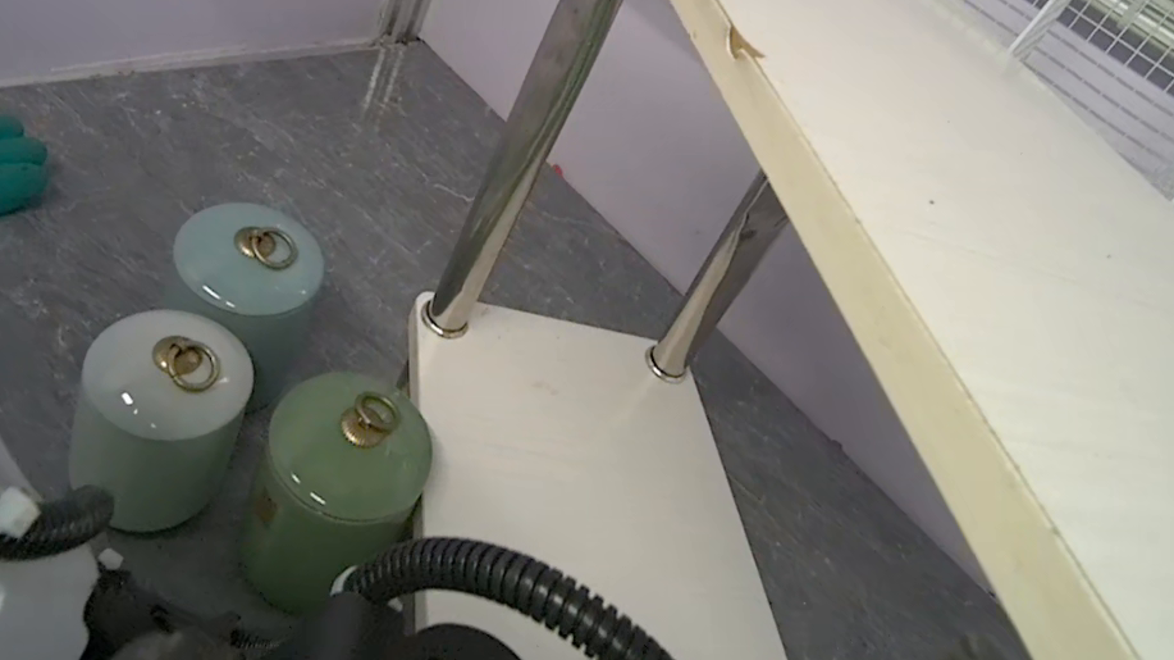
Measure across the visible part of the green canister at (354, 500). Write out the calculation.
True size ≈ 7.1 cm
Edges: (259, 474), (408, 515)
Size in the image = √((408 − 259)² + (515 − 474)²) = 155 px
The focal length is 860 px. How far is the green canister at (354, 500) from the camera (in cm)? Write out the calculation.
Depth = focal length × true size ÷ size in the image = 860 × 7.1 ÷ 155 = 39.4 cm
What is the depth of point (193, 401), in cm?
40.2
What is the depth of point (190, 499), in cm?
42.0
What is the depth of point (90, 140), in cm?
61.3
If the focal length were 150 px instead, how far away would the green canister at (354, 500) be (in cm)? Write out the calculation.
Depth = focal length × true size ÷ size in the image = 150 × 7.1 ÷ 155 = 6.9 cm
